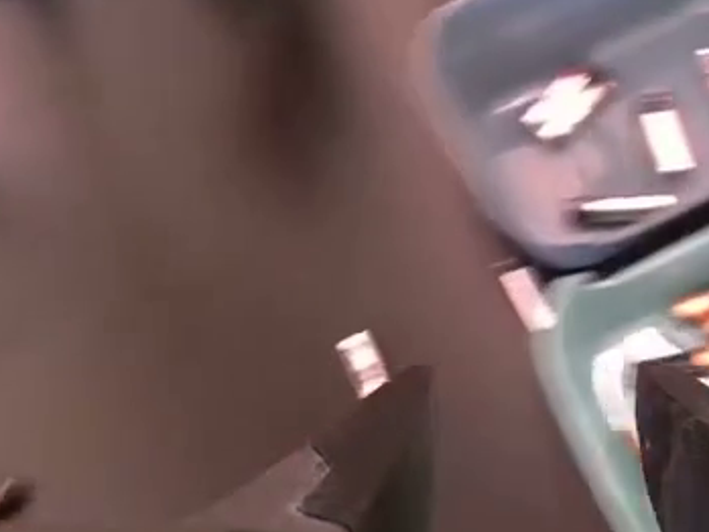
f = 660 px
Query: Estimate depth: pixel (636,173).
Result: about 347 mm
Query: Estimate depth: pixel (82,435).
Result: about 407 mm
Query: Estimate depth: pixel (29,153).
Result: about 502 mm
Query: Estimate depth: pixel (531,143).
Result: about 375 mm
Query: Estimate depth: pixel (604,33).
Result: about 371 mm
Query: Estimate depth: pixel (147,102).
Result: about 483 mm
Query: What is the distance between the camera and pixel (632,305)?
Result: about 302 mm
